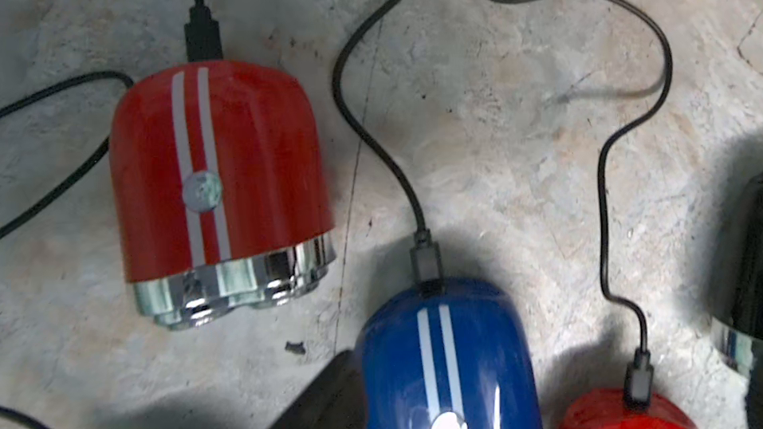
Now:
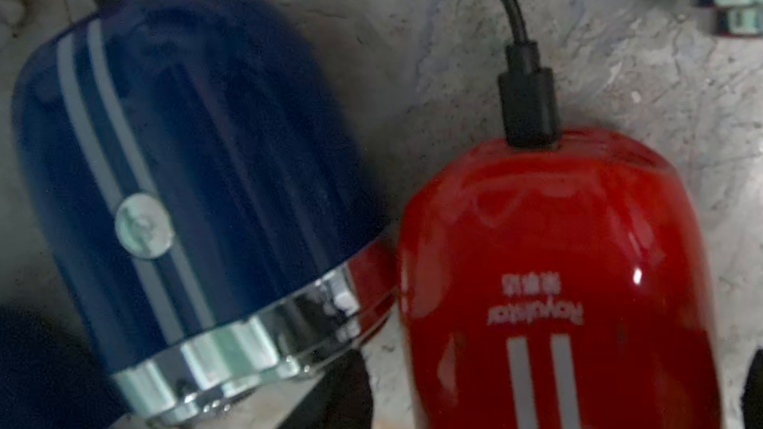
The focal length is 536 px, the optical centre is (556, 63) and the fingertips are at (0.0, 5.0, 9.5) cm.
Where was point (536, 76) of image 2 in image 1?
[646, 371]
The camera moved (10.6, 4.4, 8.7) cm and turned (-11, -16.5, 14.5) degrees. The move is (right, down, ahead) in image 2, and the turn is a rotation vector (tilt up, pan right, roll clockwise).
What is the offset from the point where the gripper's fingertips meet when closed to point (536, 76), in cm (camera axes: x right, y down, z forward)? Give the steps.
Same point in image 1: (646, 371)
Lens distortion: small
Corrected for the turn = (646, 371) rotated by (11, 16.5, -14.5) degrees = (868, 221)
Disparity in x = 868 - 536 = 332 px
Pixels from centre = 868 - 556 = 312 px
Depth = (focal length * move right - pixels from centre * move ahead) / disparity = (536 * 10.6 - 312 * 8.7) / 332 = (5681.6 - 2714.4) / 332 = 2967.2 / 332 = 8.9 cm
Right of the camera = (x - centre x) * depth / focal length = (536 - 556) * 8.9 / 536 = -0.3 cm
Down from the camera = (y - centre y) * depth / focal length = (76 - 63) * 8.9 / 536 = 0.2 cm
From the fingertips = (right, down, depth) - fingertips = (-0.3, 0.2, 8.9) - (0.0, 5.0, 9.5) = (-0.3, -4.8, -0.6) cm
Between the fingers? no
